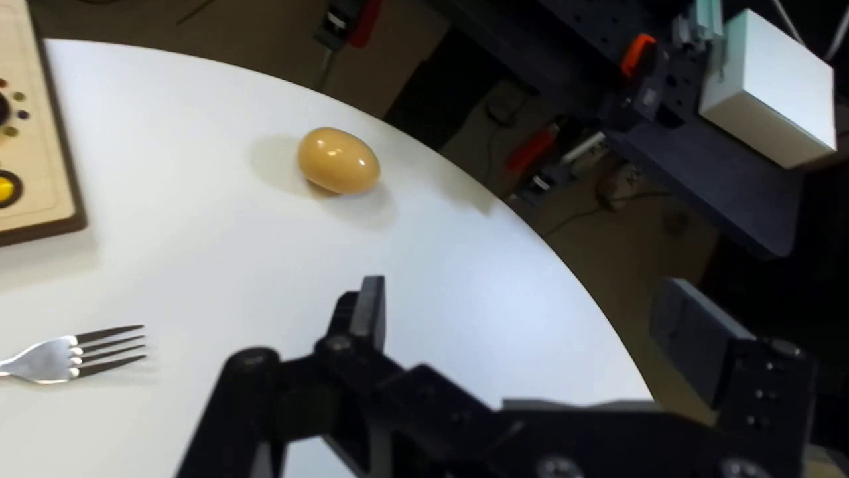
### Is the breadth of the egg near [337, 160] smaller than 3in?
yes

